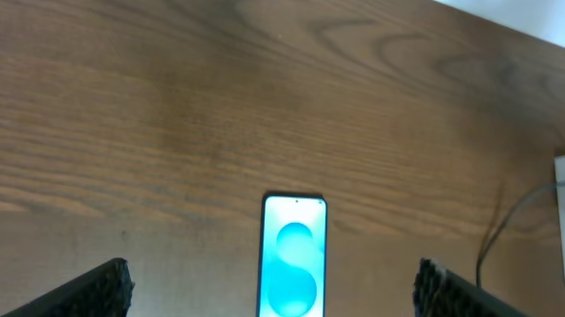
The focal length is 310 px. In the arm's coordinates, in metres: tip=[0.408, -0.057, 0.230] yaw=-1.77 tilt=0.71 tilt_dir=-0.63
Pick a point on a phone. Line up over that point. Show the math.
Phone: pixel (294, 211)
Where the gripper would land: (197, 239)
Error right in the image ≈ 0.100 m
Error up in the image ≈ 0.030 m
Image right, in the arm's axes = (cos(yaw), sin(yaw)) = (cos(-1.77), sin(-1.77)) = (-0.198, -0.980)
Image up, in the arm's axes = (-sin(yaw), cos(yaw)) = (0.980, -0.198)
Move = error right × image right + error up × image up = 0.100 × (-0.198, -0.980) + 0.030 × (0.980, -0.198) = (0.010, -0.104) m
Goal = tip + move = (0.408, -0.057) + (0.010, -0.104) = (0.418, -0.161) m
Distance to move = √(0.010² + (-0.104)²) = 0.104 m
Lined up already (within 0.02 m)? 0.104 ≥ 0.02, so no
